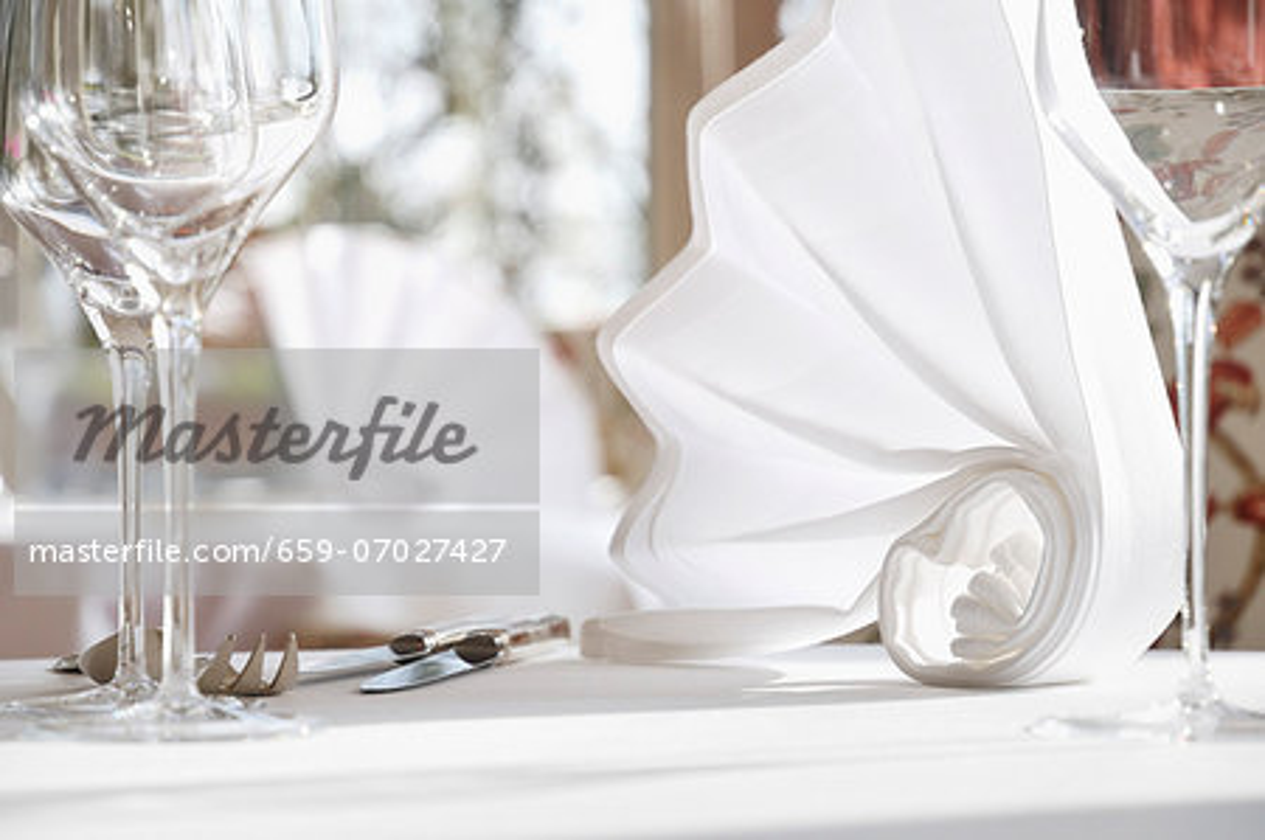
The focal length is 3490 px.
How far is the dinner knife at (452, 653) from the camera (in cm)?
100.7
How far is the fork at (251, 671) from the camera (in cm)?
92.4
